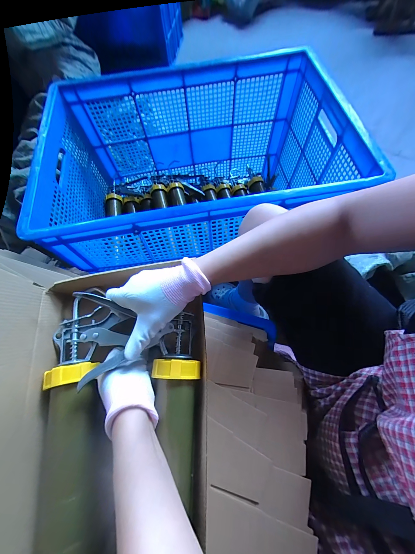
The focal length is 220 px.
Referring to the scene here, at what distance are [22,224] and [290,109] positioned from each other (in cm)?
96.5

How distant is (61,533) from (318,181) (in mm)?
919

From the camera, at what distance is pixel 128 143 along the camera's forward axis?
0.849m

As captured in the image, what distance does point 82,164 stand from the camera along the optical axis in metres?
0.737

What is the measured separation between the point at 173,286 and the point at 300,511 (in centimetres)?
31.9

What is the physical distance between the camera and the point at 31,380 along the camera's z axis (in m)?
0.284

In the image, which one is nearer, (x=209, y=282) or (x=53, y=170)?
(x=209, y=282)

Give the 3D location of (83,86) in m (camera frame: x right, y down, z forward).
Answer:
(-0.379, -0.580, 0.661)

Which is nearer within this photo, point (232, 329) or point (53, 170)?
point (232, 329)

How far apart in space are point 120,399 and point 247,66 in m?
1.043

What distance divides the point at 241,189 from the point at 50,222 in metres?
0.725

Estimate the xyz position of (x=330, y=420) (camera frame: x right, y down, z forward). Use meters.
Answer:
(0.175, 0.204, 0.307)

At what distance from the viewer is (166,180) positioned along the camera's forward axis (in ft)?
2.946

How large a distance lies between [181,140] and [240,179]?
0.985 ft

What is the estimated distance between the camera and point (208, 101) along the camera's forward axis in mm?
787

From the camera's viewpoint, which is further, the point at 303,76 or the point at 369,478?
the point at 303,76

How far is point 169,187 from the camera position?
0.856 meters

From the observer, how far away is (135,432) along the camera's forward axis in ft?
0.725

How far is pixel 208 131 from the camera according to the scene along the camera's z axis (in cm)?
90.0

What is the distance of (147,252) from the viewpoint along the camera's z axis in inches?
22.87

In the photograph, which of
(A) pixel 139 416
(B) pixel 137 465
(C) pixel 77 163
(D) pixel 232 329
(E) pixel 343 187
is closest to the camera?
(B) pixel 137 465

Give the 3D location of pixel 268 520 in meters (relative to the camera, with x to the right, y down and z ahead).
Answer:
(0.074, 0.297, 0.265)

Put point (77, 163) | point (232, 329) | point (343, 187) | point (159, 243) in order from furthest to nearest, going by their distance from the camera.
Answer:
1. point (77, 163)
2. point (159, 243)
3. point (343, 187)
4. point (232, 329)
